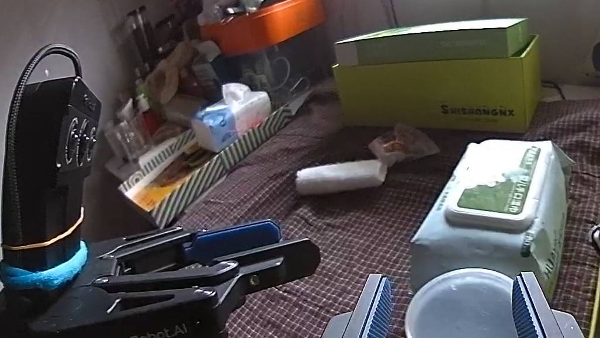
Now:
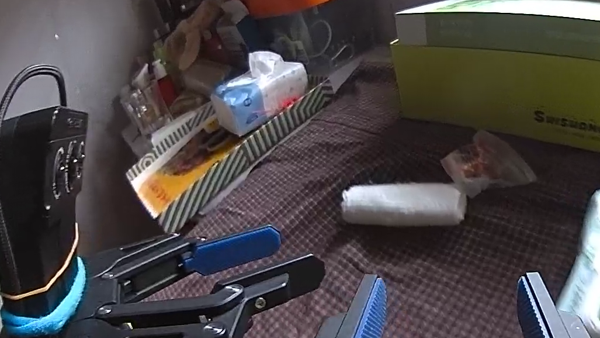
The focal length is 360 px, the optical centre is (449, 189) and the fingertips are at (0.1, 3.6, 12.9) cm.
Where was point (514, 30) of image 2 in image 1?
[419, 45]
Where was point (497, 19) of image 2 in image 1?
[409, 38]
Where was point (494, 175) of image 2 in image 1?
[407, 151]
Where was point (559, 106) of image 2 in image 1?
[458, 99]
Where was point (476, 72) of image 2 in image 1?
[395, 81]
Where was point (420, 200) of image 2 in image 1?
[352, 170]
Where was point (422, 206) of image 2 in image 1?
[353, 174]
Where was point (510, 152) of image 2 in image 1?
[421, 135]
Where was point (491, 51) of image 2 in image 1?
[404, 63]
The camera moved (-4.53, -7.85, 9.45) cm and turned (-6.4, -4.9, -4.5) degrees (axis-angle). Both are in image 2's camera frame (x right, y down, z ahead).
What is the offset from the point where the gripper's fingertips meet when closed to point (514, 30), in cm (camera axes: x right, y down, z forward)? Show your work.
In image 1: (419, 45)
Lens distortion: too large to triangulate
Depth by eye ~ 29.7 cm
Right of the camera ~ 5.9 cm
Down from the camera ~ -14.3 cm
Offset = (right, down, depth) - fingertips = (5.9, -14.3, 29.7) - (0.1, 3.6, 12.9) = (5.8, -17.9, 16.8) cm
Is that point where the fingertips would close? no
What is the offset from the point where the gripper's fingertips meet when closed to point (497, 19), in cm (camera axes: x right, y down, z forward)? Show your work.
In image 1: (409, 38)
Lens distortion: too large to triangulate
Depth by eye ~ 29.8 cm
Right of the camera ~ 4.4 cm
Down from the camera ~ -15.4 cm
Offset = (right, down, depth) - fingertips = (4.4, -15.4, 29.8) - (0.1, 3.6, 12.9) = (4.3, -19.0, 16.9) cm
Is that point where the fingertips would close? no
